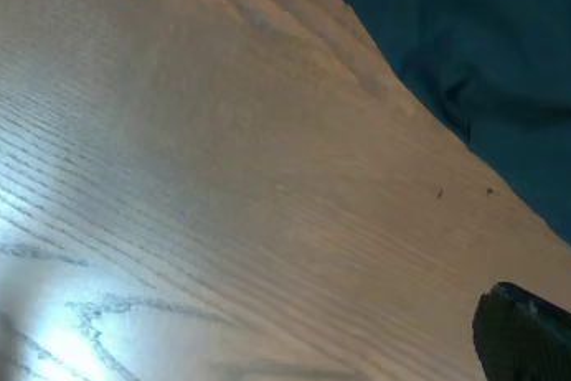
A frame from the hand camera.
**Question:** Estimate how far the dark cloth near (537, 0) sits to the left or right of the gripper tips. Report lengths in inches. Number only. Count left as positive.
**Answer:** -8.0

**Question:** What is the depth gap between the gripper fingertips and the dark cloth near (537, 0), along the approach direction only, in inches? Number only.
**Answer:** 11.0

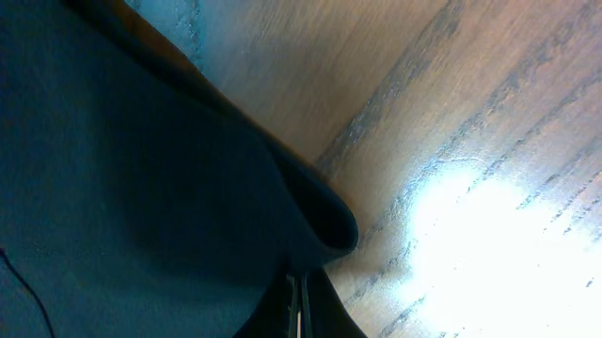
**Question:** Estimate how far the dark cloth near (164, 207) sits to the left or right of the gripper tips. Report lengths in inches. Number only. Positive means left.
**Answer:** +1.6

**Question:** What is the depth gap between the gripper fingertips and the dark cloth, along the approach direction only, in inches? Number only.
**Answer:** 0.3

